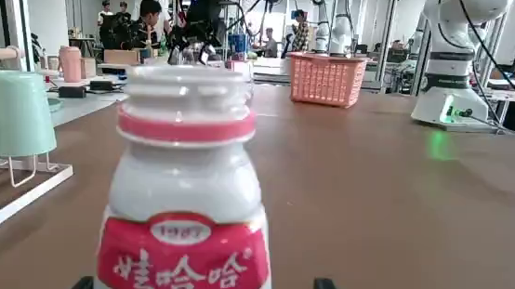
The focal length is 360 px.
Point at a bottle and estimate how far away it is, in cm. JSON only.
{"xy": [183, 283], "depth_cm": 9.3}
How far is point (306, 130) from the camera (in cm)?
90.3
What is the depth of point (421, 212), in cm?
48.5
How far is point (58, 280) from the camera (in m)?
0.31
